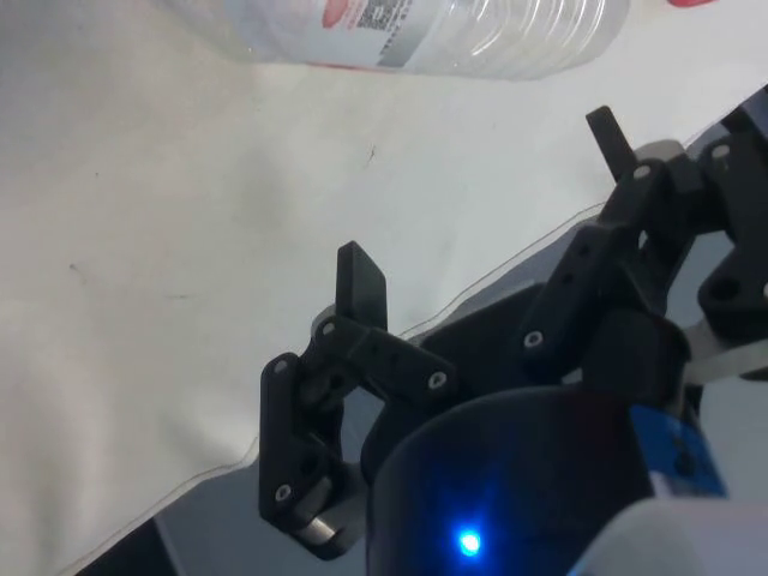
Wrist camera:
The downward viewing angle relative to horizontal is 24 degrees.
